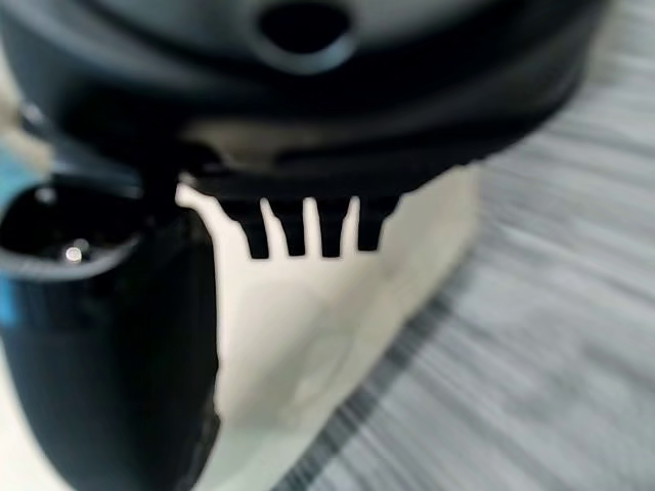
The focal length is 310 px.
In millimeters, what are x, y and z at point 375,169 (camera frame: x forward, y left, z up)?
(68, -11, 19)

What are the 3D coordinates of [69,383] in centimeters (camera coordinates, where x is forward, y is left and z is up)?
(6.2, 5.2, -2.6)

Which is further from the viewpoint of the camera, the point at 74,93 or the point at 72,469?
the point at 72,469

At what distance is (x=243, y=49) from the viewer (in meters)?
0.045

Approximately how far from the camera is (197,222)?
0.253ft

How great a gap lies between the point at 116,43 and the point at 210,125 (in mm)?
16

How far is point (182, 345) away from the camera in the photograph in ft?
0.251

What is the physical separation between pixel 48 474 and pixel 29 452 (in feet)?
0.151

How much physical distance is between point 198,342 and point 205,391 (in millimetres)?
18

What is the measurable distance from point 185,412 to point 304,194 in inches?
2.67

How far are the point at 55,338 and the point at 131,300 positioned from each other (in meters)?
0.014

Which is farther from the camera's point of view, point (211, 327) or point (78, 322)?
point (211, 327)

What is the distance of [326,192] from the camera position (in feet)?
0.260

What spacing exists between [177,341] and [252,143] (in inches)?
1.97

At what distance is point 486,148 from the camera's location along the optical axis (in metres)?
0.065

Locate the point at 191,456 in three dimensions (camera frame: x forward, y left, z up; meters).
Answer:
(0.094, 0.041, -0.061)

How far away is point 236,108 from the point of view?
2.00 inches

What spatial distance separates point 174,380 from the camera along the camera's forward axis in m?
0.078

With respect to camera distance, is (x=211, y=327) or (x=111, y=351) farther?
(x=211, y=327)

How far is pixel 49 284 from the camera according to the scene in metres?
0.053

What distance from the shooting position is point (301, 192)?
79 mm
